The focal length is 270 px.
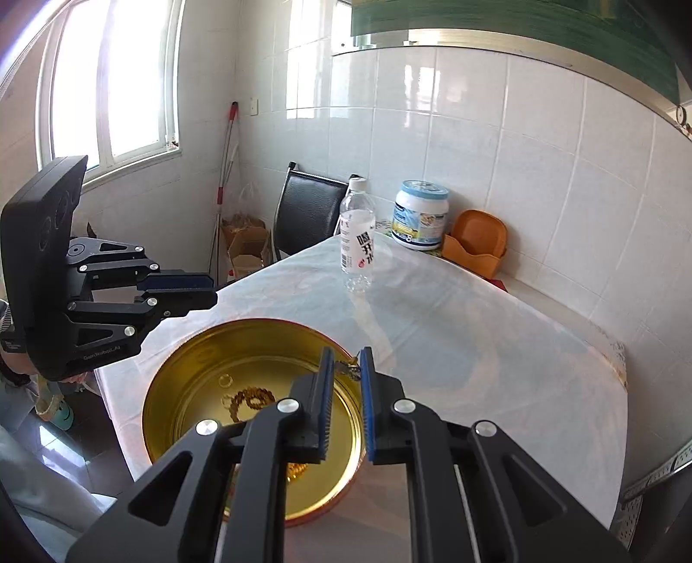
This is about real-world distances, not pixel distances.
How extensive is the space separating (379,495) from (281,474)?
10.69 inches

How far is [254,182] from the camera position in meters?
1.320

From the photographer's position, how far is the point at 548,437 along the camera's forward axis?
0.893 ft

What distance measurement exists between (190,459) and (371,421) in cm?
5.7

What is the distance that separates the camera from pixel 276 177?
46.10 inches

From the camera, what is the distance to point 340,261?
63.3 centimetres

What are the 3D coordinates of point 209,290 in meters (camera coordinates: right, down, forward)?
(-0.099, 0.002, 0.170)

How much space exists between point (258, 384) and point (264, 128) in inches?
47.41

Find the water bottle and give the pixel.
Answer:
[357,243]

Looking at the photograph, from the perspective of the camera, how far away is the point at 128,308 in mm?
121

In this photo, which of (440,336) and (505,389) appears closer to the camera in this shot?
(505,389)

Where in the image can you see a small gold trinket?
(348, 368)

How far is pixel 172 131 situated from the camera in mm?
1007

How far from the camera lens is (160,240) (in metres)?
1.209

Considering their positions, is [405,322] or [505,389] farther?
[405,322]

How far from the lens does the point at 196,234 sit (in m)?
1.361

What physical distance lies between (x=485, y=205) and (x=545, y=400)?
1.625 feet

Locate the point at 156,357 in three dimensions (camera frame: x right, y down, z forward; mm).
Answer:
(-337, 121, 363)

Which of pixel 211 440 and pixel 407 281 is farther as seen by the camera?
pixel 407 281
